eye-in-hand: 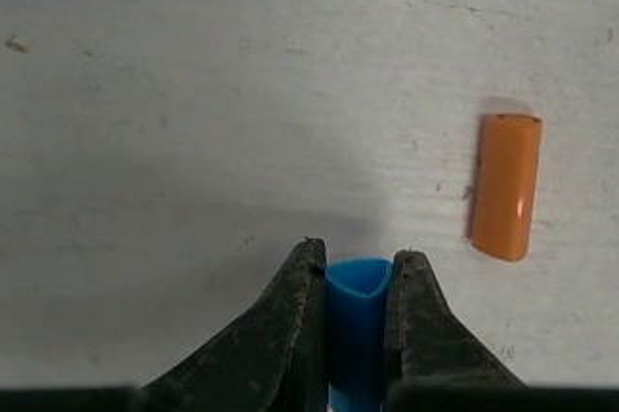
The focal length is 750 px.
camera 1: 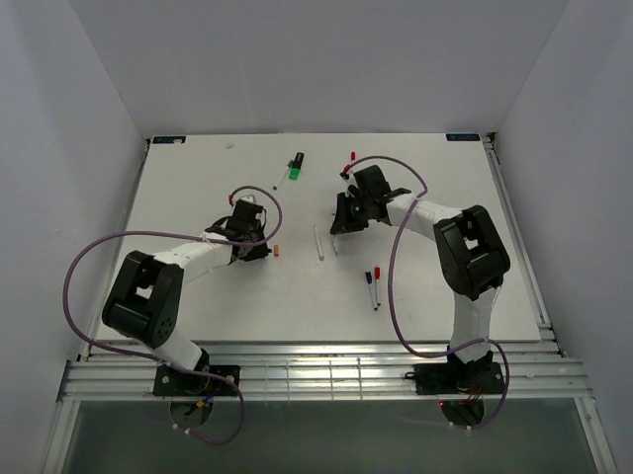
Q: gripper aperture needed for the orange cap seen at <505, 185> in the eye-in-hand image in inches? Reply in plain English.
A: Looks like 0.6 inches.
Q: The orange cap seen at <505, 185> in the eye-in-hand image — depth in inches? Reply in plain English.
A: Looks like 6.3 inches.
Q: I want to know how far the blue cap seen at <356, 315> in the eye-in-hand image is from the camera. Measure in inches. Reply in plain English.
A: I'd say 5.0 inches.
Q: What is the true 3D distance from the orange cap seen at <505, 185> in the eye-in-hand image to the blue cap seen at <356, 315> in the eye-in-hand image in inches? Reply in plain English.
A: Just about 1.9 inches.
